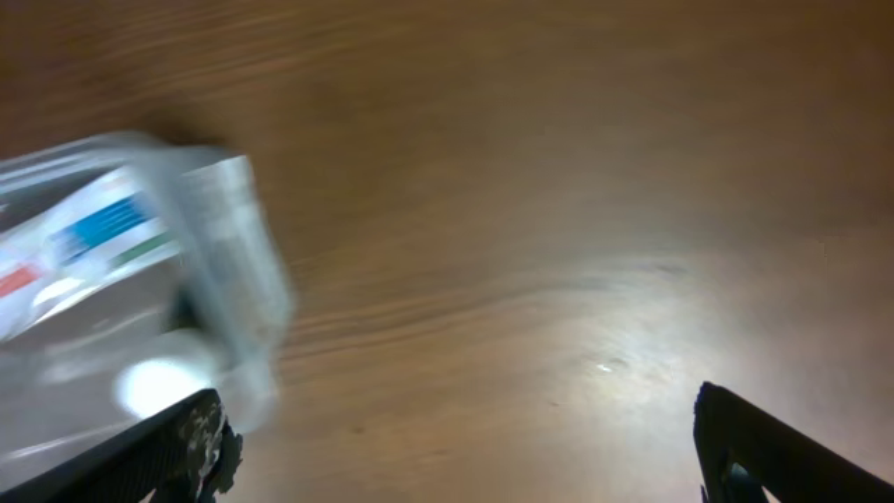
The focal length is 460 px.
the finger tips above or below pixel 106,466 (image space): above
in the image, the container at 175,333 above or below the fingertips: above
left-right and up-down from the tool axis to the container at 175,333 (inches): left: 4.4; down: 1.5
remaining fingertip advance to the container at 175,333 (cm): 8.2
